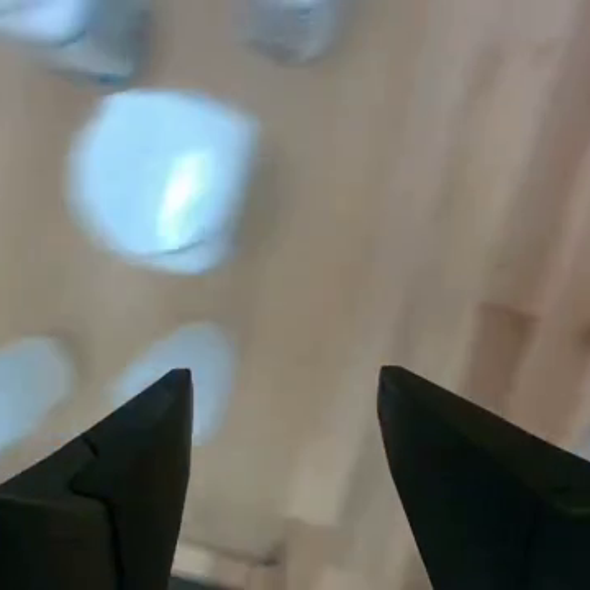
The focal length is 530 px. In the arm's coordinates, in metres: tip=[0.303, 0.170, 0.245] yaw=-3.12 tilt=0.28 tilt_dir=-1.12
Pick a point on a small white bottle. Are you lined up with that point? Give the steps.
Small white bottle: at (64, 23)
Where the gripper would land: (296, 293)
Gap right in the image ≈ -0.114 m
Gap up in the image ≈ 0.140 m
Image right, in the arm's axes = (cos(yaw), sin(yaw)) = (cos(-3.12), sin(-3.12)) = (-1.000, -0.022)
Image up, in the arm's axes = (-sin(yaw), cos(yaw)) = (0.022, -1.000)
Move = gap right × image right + gap up × image up = -0.114 × (-1.000, -0.022) + 0.140 × (0.022, -1.000) = (0.117, -0.137) m
Goal = tip + move = (0.303, 0.170) + (0.117, -0.137) = (0.420, 0.033) m
Distance to move = √(0.117² + (-0.137)²) = 0.180 m
Lined up (within 0.02 m)? 0.180 ≥ 0.02, so no
